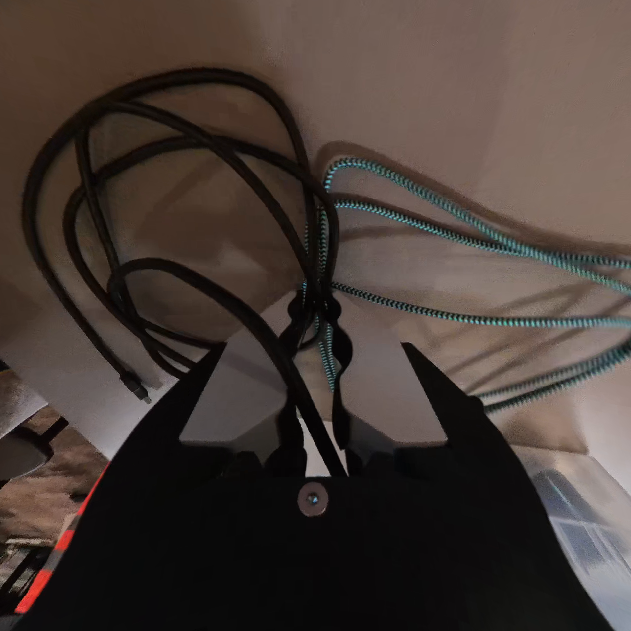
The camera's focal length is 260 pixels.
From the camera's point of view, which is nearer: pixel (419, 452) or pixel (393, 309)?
pixel (419, 452)
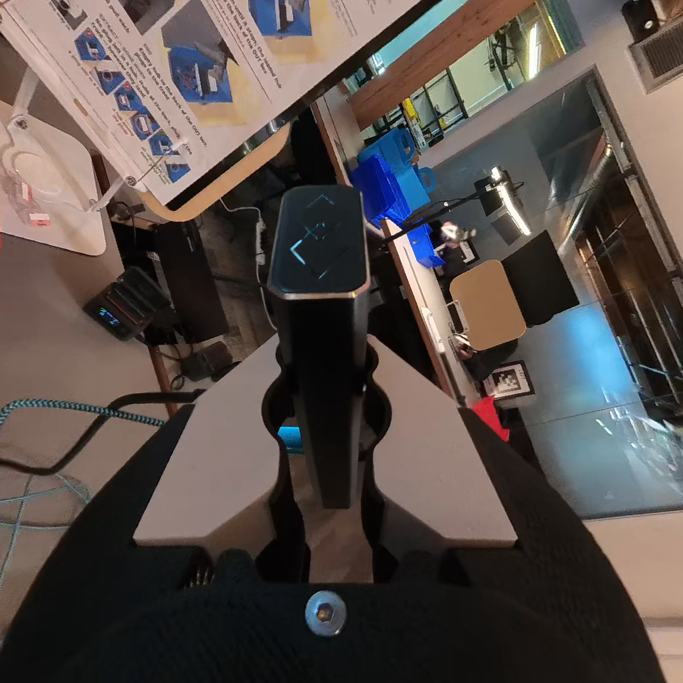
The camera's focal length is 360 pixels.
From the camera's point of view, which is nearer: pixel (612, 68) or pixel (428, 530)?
pixel (428, 530)
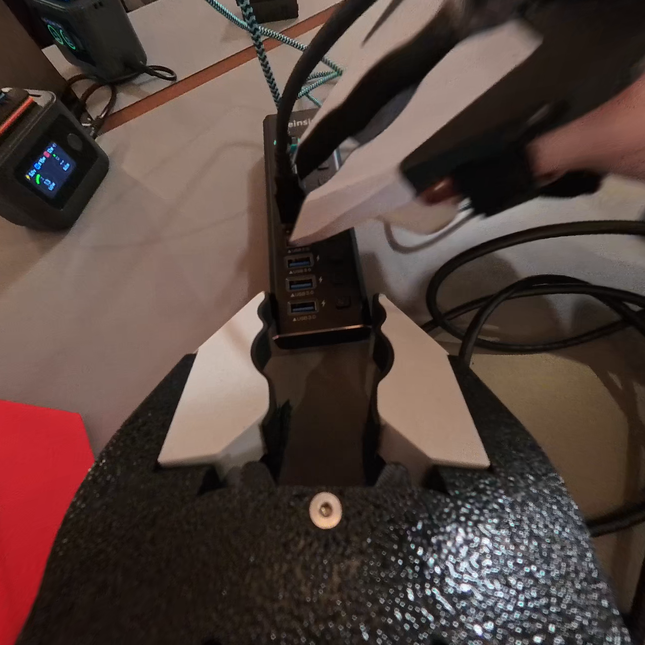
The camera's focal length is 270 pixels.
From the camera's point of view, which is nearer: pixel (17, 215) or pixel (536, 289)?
pixel (536, 289)
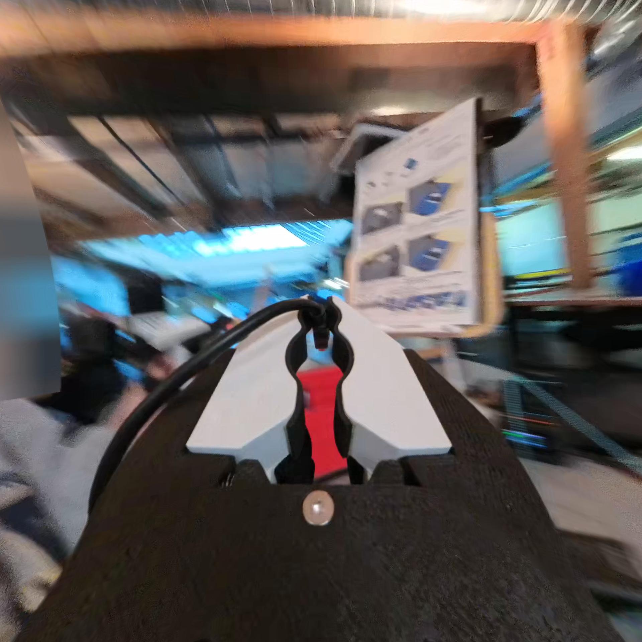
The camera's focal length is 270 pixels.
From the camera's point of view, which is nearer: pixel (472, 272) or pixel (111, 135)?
pixel (472, 272)
